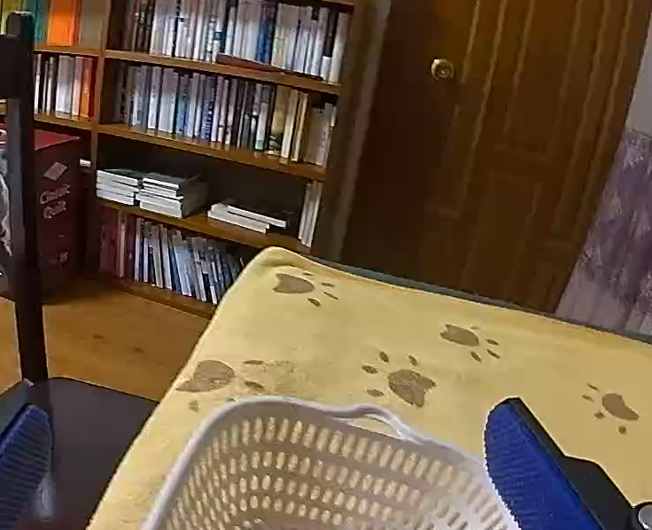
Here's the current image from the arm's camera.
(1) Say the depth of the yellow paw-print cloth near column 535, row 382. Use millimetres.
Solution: 471 mm or so.
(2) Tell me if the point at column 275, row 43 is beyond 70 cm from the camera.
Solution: yes
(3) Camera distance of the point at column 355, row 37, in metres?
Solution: I'd say 1.491 m.
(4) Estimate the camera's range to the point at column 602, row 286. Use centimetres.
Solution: Roughly 145.6 cm from the viewpoint.
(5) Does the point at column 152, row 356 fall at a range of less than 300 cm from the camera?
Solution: yes
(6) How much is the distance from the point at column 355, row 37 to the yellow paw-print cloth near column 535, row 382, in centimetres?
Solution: Roughly 127.9 cm.
